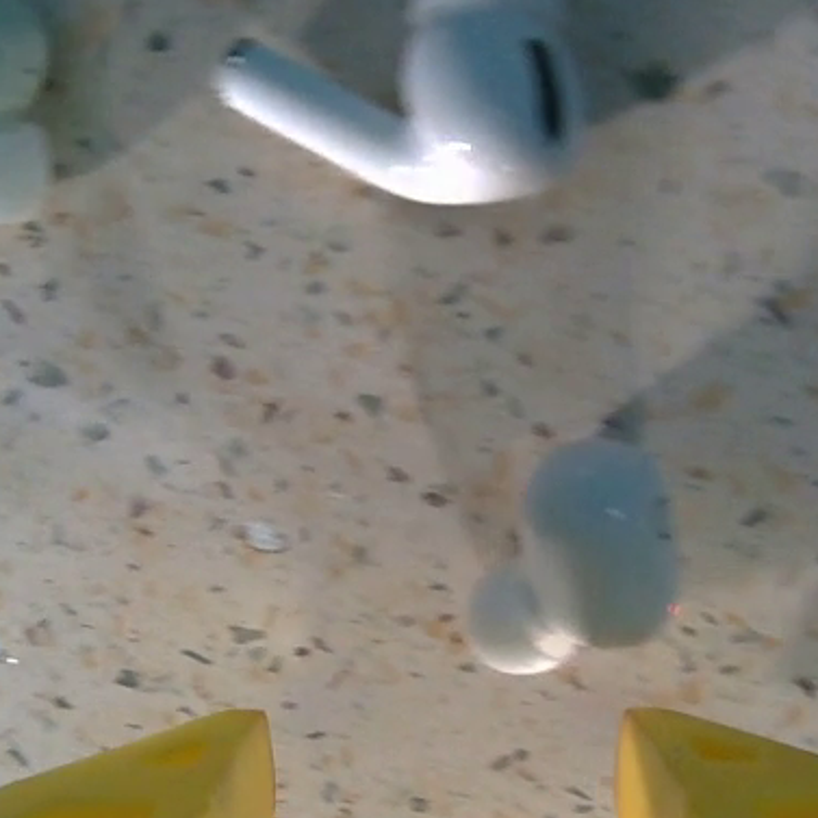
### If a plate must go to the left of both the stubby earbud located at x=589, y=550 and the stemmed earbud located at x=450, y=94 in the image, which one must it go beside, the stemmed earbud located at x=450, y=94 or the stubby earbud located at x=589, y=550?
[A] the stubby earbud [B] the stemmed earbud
B

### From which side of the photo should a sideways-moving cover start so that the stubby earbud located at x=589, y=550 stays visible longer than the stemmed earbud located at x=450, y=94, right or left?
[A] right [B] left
B

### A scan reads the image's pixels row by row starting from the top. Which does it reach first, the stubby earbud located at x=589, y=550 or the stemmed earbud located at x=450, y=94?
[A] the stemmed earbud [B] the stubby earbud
A

